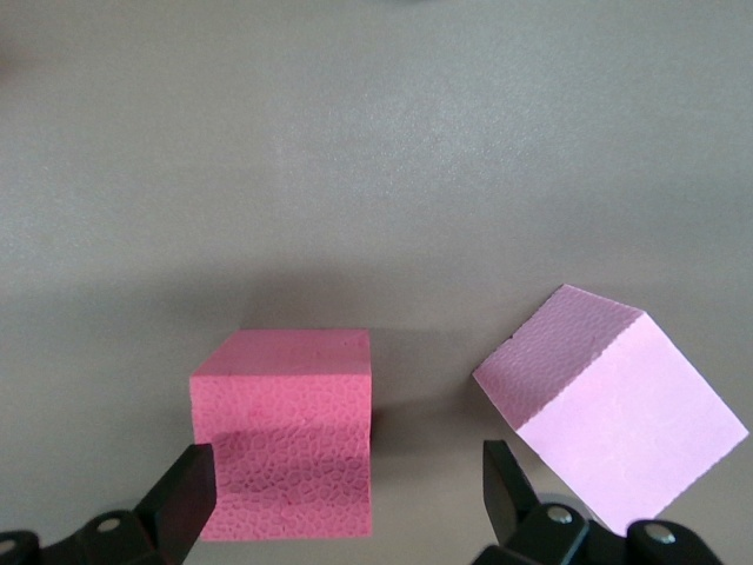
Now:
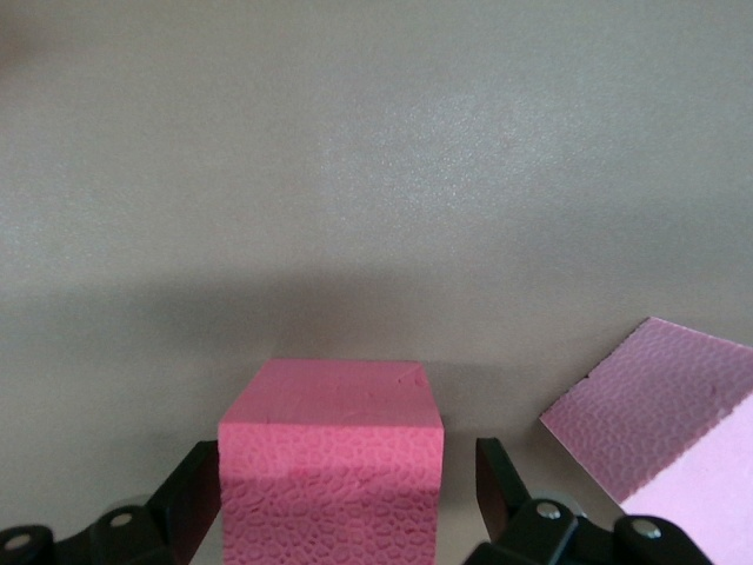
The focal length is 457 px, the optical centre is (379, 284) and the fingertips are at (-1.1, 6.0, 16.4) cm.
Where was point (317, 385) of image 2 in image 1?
[274, 347]
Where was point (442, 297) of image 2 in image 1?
[385, 272]
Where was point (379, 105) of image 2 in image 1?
[323, 108]
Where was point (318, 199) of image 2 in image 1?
[273, 191]
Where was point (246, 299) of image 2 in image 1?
[215, 279]
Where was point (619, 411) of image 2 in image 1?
[528, 362]
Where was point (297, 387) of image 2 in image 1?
[257, 350]
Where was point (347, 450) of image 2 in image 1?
[294, 394]
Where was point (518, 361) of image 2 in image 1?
[452, 326]
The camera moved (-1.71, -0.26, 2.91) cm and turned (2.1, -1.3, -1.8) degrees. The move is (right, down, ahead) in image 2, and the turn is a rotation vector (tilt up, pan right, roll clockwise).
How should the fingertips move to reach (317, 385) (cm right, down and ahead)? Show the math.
Same point in image 1: (274, 347)
Lens distortion: small
Without the rotation = (274, 347) rotated by (-2.1, 1.3, 1.8) degrees = (282, 361)
Shift in x = 282 - 317 = -35 px
Pixels from centre = 282 - 379 = -97 px
Depth = (focal length · move right - pixels from centre · move ahead) / shift = (457 · (-1.71) - (-97) · 2.91) / (-35) = (-781.47 - (-282.27)) / (-35) = -499.2 / (-35) = 14.3 cm
Right of the camera = (x - centre x) · depth / focal length = (317 - 379) · 14.3 / 457 = -1.9 cm
Down from the camera = (y - centre y) · depth / focal length = (385 - 284) · 14.3 / 457 = 3.2 cm
From the fingertips = (right, down, depth) - fingertips = (-1.9, 3.2, 14.3) - (-1.1, 6.0, 16.4) = (-0.8, -2.8, -2.1) cm
Between the fingers? no
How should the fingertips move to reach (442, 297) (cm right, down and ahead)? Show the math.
Same point in image 1: (385, 272)
Lens distortion: small
Without the rotation = (385, 272) rotated by (-2.1, 1.3, 1.8) degrees = (395, 289)
Shift in x = 395 - 442 = -47 px
Pixels from centre = 395 - 379 = 16 px
Depth = (focal length · move right - pixels from centre · move ahead) / shift = (457 · (-1.71) - 16 · 2.91) / (-47) = (-781.47 - 46.56) / (-47) = -828.03 / (-47) = 17.6 cm
Right of the camera = (x - centre x) · depth / focal length = (442 - 379) · 17.6 / 457 = 2.4 cm
Down from the camera = (y - centre y) · depth / focal length = (297 - 284) · 17.6 / 457 = 0.5 cm
From the fingertips = (right, down, depth) - fingertips = (2.4, 0.5, 17.6) - (-1.1, 6.0, 16.4) = (3.5, -5.5, 1.2) cm
Between the fingers? no
